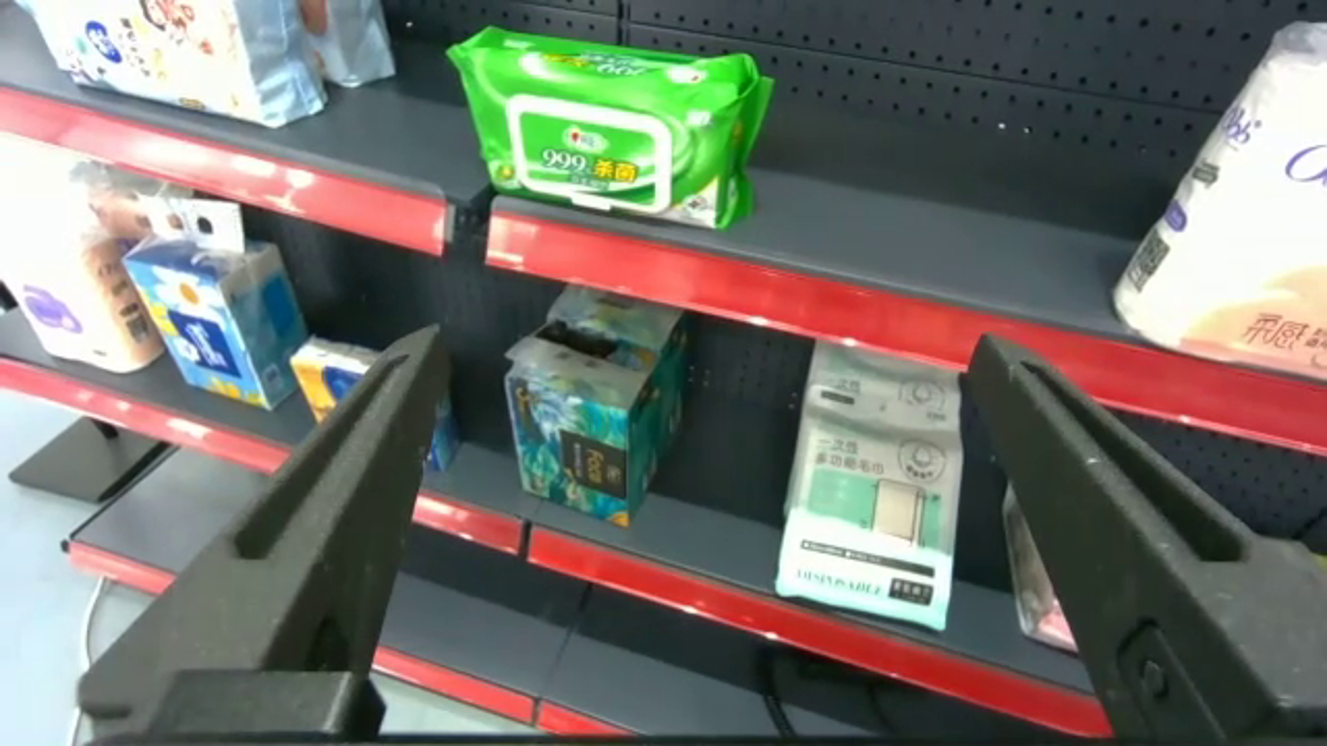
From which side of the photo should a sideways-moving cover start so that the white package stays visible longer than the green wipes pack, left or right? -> left
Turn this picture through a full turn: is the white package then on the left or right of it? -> right
